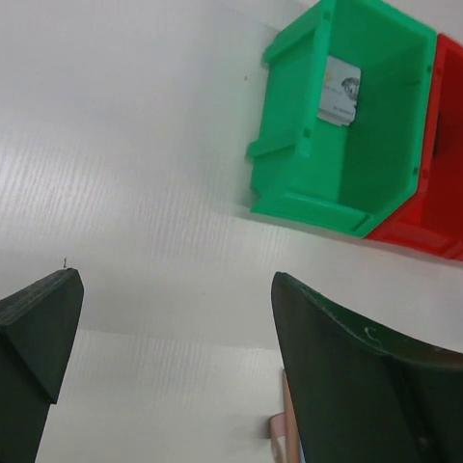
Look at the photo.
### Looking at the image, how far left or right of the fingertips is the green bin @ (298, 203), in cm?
Right 9.3 cm.

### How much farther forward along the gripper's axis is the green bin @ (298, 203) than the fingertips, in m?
~0.131 m.

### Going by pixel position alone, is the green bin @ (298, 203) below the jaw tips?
No.

